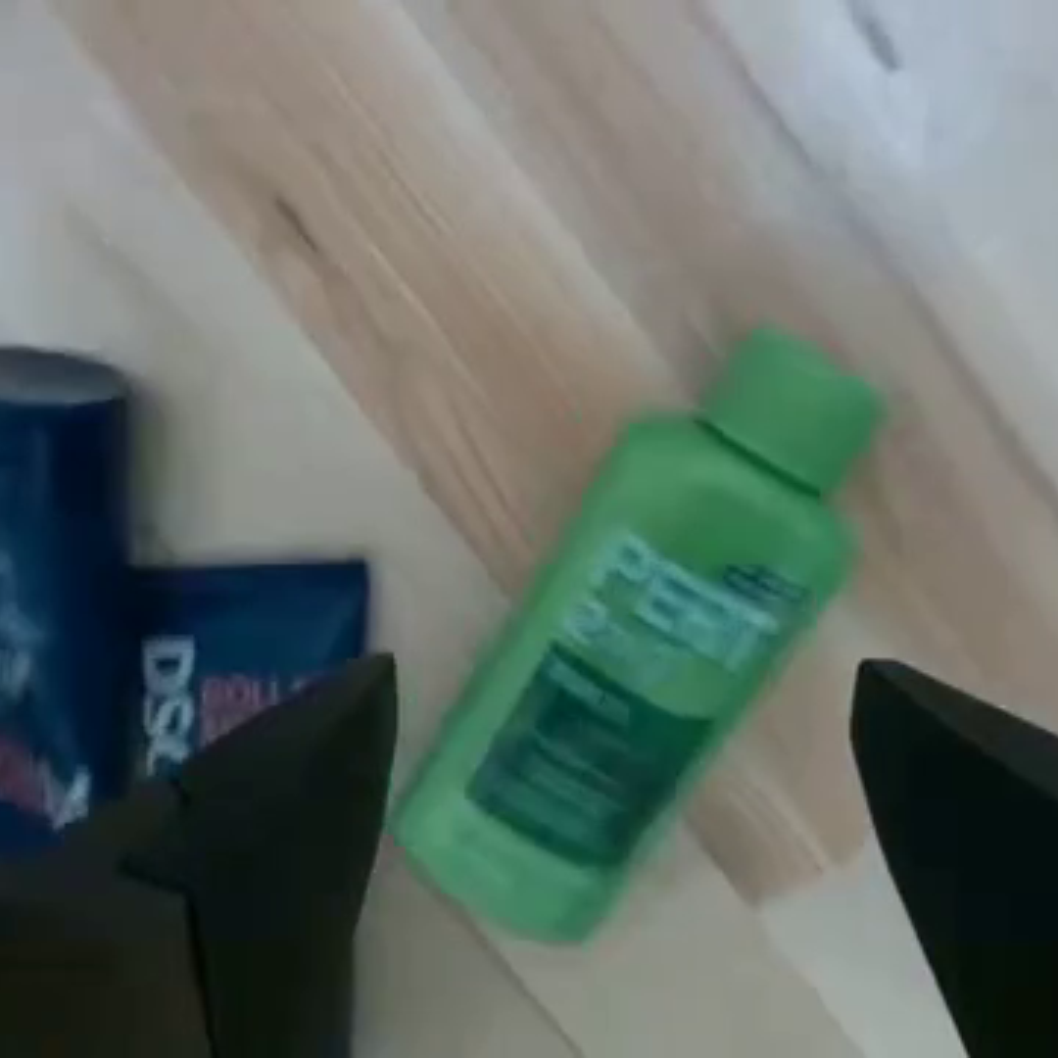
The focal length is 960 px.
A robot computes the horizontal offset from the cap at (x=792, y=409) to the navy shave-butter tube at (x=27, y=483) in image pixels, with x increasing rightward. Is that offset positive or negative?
Negative

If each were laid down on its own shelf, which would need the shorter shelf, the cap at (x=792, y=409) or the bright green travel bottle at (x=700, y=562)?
The cap

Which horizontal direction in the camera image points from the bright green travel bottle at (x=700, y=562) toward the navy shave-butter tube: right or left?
Left

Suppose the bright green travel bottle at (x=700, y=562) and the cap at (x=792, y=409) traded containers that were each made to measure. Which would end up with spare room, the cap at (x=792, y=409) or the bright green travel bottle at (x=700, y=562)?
The cap

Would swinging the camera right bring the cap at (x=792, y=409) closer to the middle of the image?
Yes

